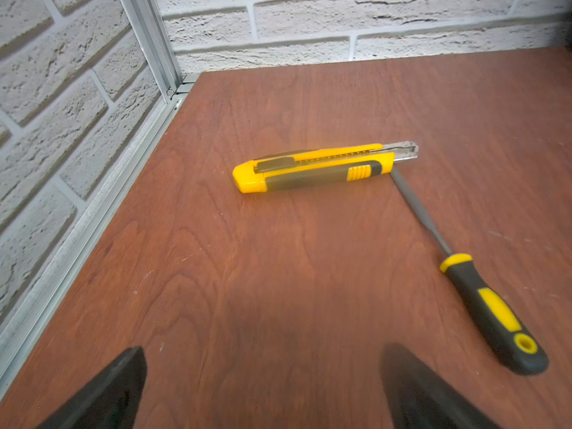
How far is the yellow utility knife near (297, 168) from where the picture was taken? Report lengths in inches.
Looks like 8.6 in.
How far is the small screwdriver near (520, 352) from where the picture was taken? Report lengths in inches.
Looks like 4.8 in.
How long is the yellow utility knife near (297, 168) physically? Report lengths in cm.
I'd put the yellow utility knife near (297, 168) at 15.9 cm.
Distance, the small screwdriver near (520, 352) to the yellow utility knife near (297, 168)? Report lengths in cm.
Roughly 16.7 cm in a straight line.
